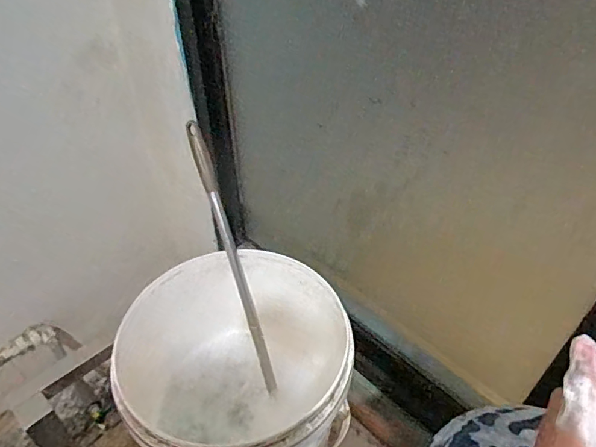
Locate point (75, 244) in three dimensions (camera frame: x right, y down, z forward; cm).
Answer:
(-50.9, 4.9, 110.5)

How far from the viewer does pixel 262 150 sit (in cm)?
92.6

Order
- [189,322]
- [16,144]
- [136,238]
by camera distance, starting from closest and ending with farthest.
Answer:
[189,322]
[16,144]
[136,238]

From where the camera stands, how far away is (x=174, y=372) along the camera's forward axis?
0.791 meters

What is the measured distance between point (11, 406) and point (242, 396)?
25.89 inches

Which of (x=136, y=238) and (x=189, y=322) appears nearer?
(x=189, y=322)

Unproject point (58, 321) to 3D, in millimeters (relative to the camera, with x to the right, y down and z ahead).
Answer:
(-537, 220, 1090)

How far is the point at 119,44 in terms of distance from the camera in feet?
3.197

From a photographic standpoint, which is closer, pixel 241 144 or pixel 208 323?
pixel 208 323

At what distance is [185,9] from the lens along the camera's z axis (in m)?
0.764

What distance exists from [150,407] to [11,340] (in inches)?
18.68

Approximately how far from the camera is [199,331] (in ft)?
2.641

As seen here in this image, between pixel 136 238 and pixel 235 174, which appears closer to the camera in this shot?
pixel 235 174

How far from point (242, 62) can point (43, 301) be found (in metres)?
0.699

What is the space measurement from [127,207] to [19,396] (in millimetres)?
489

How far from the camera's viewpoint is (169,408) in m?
0.762

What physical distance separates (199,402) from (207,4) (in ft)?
2.075

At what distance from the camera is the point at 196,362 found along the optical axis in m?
0.808

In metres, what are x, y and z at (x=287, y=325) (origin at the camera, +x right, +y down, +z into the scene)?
(-0.017, 0.163, 0.760)

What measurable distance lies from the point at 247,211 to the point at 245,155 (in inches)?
5.10

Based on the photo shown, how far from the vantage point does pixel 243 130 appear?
902 millimetres

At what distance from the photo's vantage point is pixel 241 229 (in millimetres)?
1023

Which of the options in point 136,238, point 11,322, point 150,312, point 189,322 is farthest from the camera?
point 136,238
